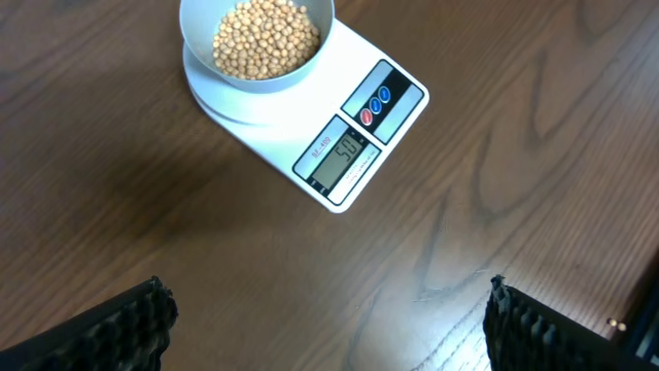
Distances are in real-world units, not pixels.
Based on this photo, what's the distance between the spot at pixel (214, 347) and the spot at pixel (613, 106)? ~46.0 cm
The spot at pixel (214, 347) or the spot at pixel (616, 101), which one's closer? the spot at pixel (214, 347)
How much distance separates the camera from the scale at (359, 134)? ~31.1 cm
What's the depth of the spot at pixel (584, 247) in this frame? ~31.8 cm
